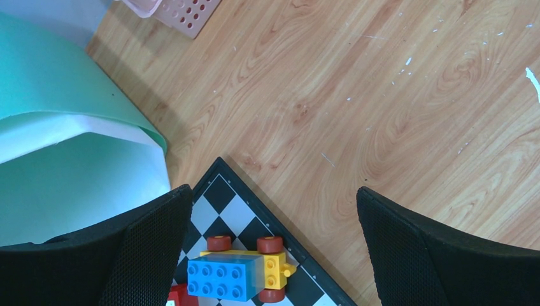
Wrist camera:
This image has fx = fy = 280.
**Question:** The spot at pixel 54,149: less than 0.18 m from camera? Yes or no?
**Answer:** No.

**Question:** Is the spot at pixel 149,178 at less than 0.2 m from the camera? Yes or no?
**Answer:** No.

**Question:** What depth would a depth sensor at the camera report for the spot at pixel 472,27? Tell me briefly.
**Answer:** It's 0.26 m away.

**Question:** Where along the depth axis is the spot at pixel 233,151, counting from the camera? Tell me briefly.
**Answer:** The camera is 0.36 m from the spot at pixel 233,151.

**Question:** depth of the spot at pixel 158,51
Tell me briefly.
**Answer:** I'd say 0.43 m.

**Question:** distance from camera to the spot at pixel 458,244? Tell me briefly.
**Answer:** I'd say 0.07 m.

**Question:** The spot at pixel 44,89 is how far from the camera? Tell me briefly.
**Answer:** The depth is 0.28 m.

